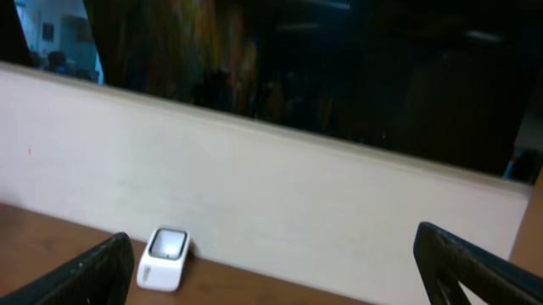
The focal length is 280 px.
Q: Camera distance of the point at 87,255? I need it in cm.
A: 7.5cm
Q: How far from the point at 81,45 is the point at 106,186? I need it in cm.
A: 38.0cm
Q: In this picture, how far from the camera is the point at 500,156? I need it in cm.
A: 64.1cm
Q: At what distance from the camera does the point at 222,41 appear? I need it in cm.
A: 67.8cm
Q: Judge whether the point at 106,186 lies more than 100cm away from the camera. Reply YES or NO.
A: NO
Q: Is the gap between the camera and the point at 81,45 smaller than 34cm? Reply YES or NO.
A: NO
